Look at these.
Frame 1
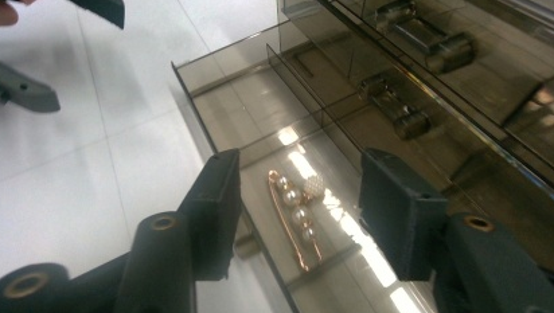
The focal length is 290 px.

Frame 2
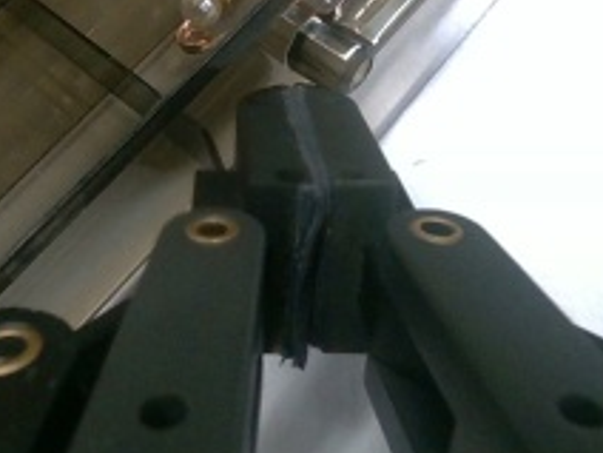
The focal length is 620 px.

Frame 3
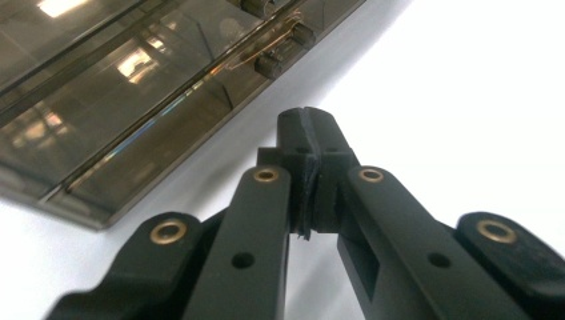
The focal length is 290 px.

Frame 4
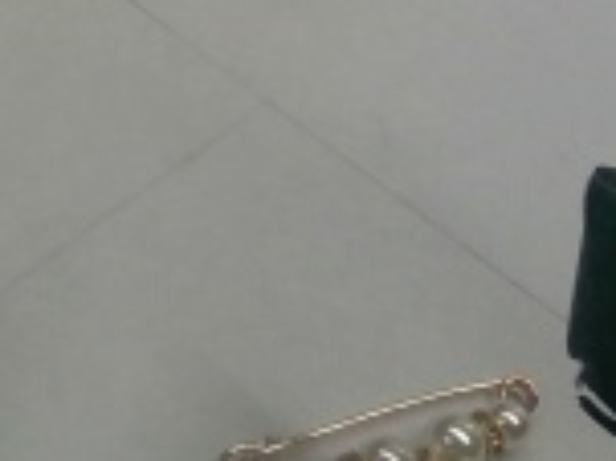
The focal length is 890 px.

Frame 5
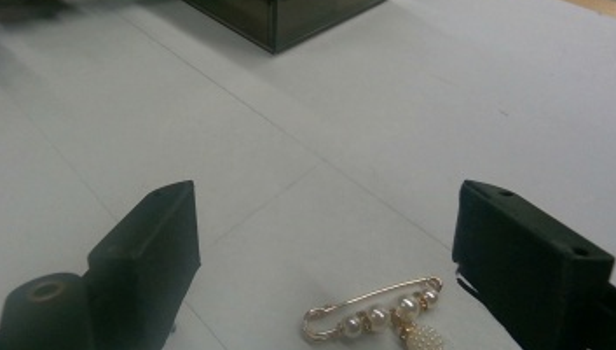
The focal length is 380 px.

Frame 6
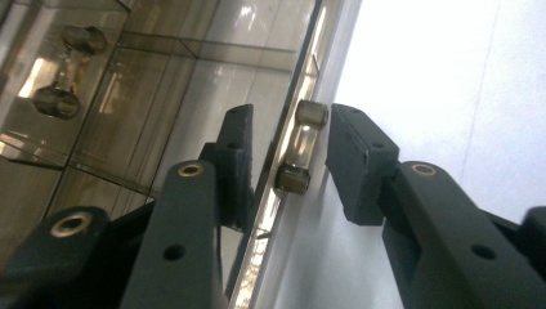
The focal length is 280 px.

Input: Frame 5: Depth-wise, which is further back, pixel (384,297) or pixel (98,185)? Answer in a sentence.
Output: I think pixel (98,185).
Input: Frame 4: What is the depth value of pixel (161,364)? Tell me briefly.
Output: Around 15.0 cm.
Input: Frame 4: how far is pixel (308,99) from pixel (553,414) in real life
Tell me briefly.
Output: approx 7.9 cm
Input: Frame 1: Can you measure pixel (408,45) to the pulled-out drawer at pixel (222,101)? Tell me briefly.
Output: Estimated: 13.4 cm.
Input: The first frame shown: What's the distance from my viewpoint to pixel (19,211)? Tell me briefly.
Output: Depth: 16.9 cm.
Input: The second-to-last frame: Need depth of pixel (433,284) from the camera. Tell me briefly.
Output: 15.0 cm from the camera.
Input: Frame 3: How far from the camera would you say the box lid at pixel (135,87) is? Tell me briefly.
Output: Somewhere near 9.9 cm.
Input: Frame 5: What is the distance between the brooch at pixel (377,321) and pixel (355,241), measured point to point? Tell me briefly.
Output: About 3.7 cm, straight-line.
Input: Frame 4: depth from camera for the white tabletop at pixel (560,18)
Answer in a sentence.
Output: Its depth is about 22.2 cm.
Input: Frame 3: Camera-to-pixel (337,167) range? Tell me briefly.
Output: Roughly 8.1 cm from the viewpoint.
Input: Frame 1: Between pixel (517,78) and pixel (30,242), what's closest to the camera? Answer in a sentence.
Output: It's pixel (517,78).
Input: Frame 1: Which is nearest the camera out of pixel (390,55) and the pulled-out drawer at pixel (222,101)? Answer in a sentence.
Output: Pixel (390,55) is closer to the camera.
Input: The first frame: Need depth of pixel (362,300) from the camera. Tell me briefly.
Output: About 13.0 cm from the camera.
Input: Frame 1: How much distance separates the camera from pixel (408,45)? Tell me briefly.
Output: Approximately 9.7 cm.
